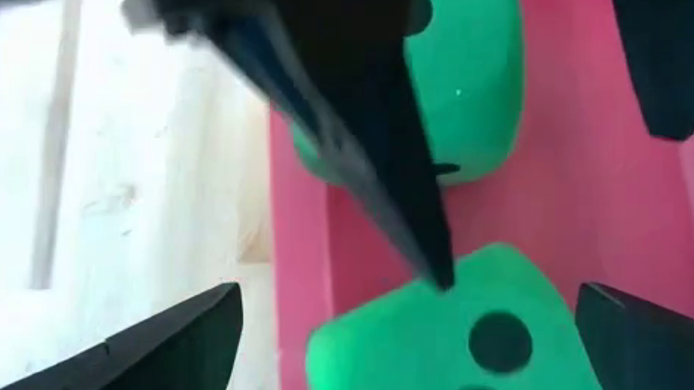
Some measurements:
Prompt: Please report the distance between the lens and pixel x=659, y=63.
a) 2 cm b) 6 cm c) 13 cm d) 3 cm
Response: c)

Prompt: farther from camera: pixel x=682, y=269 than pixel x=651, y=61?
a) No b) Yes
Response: b)

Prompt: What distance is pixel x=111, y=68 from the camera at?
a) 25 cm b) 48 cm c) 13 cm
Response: a)

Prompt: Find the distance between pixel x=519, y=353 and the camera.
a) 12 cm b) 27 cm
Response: a)

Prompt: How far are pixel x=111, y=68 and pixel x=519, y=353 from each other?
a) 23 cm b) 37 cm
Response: a)

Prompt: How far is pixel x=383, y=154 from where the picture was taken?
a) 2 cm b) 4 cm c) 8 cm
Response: c)

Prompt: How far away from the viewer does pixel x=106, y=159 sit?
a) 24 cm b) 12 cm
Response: a)

